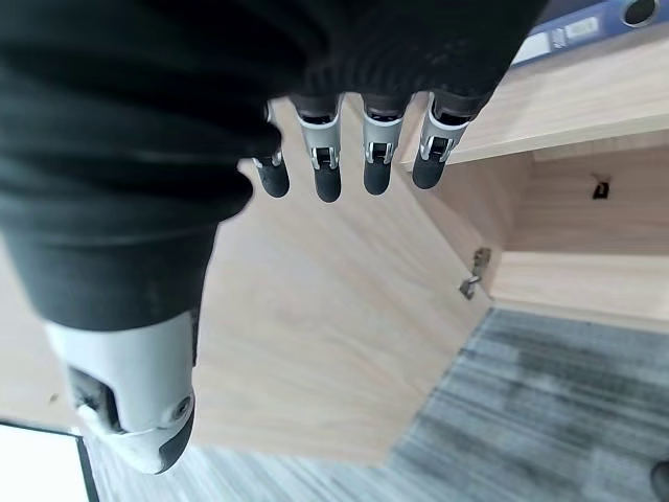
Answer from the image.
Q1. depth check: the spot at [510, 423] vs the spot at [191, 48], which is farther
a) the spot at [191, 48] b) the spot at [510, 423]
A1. b

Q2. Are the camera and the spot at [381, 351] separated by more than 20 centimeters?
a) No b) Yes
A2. b

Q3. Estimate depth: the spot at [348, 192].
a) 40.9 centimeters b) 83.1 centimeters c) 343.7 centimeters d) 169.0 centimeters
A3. a

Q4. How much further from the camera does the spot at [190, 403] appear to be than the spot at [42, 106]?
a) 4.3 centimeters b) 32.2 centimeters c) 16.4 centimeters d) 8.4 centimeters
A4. a

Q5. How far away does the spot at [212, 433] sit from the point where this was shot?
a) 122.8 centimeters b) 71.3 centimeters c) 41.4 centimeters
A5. c

